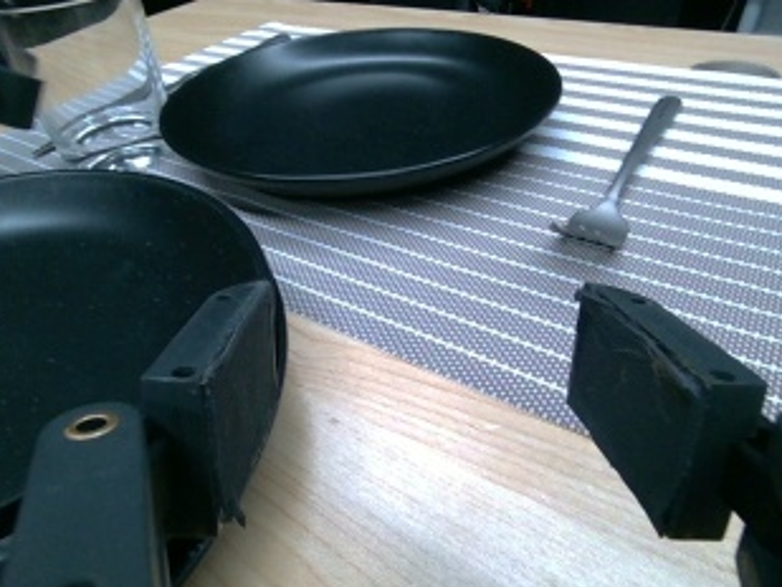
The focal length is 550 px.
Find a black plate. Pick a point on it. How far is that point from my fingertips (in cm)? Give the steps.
Where the fingertips would meet: pixel (421, 335), depth: about 11.2 cm
Black plate: pixel (355, 112), depth: about 31.5 cm
Ahead = object depth - fingertip depth = 31.5 - 11.2 = 20.3 cm
Right of the fingertips: about -2.2 cm
Down from the fingertips: about -11.6 cm
Distance = sqrt(ahead^2 + right^2 + down^2) = sqrt(20.3^2 + (-2.2)^2 + (-11.6)^2) = 23.5 cm
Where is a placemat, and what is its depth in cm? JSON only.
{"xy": [434, 271], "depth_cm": 21.2}
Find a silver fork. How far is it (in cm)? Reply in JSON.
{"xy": [598, 223], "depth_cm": 22.0}
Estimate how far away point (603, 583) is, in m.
0.12
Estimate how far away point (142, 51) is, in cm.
28.8
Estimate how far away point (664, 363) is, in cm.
7.6
